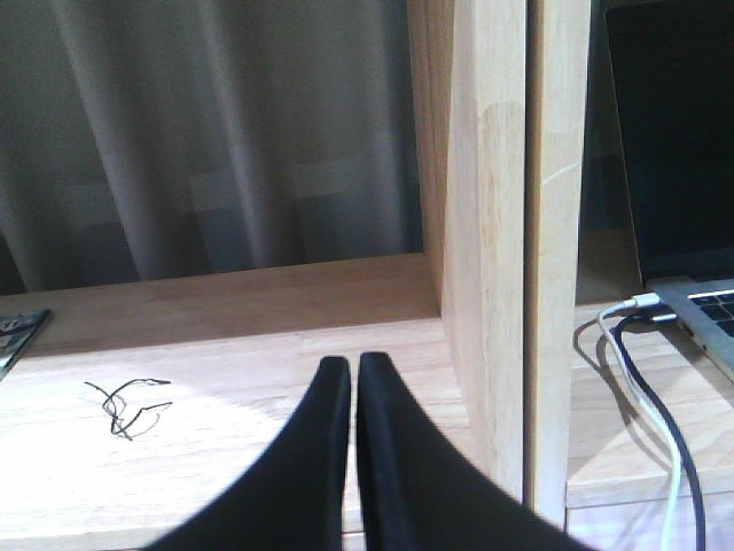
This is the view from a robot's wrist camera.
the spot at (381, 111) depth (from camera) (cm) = 59.6
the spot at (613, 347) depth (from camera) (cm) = 37.5
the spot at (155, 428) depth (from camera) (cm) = 37.4
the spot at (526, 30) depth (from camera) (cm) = 20.9
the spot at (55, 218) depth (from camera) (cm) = 64.4
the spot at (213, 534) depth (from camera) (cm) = 6.1
